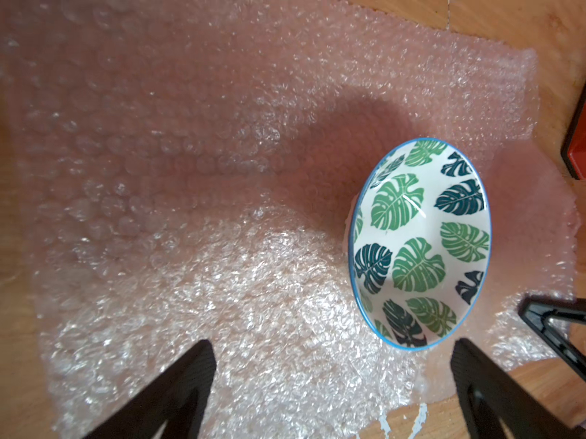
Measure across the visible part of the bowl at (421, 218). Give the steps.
Physical size: about 12.1 cm
Opposite edges: (419, 138), (419, 349)
Apparent size = 349 - 138 = 211 px
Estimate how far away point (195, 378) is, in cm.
8.4
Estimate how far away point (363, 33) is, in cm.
18.5
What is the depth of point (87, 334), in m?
0.122
